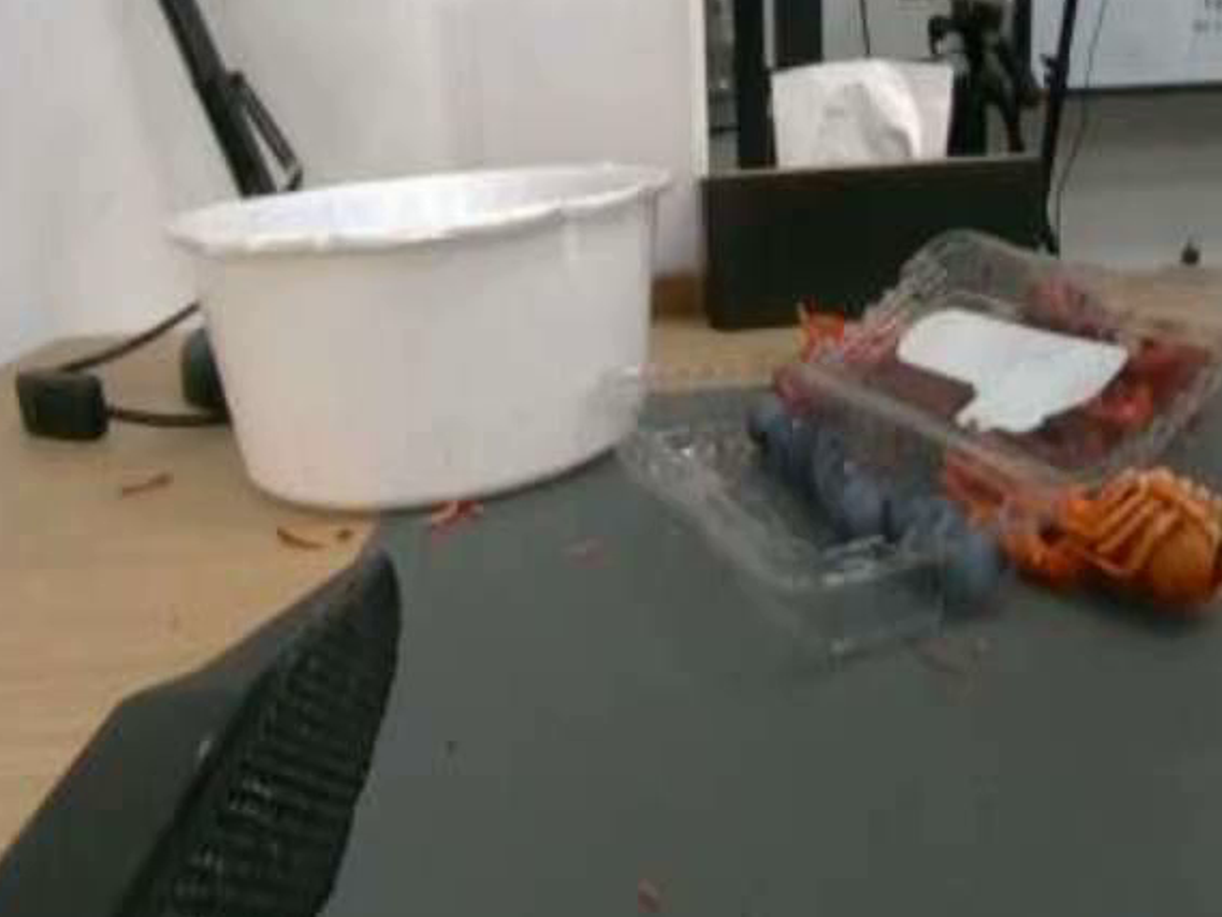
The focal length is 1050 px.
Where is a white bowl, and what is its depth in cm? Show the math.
Location: (430, 323)
Edges: (219, 363), (648, 314)
Size in the image = sqrt((648 - 219)**2 + (363 - 314)**2) = 432 px
Actual size ~ 18.3 cm
Depth = focal length * actual size / size in the image = 1050 * 18.3 / 432 = 44.5 cm
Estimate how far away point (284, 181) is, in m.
0.635
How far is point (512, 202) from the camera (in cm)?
60.2
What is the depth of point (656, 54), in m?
0.732
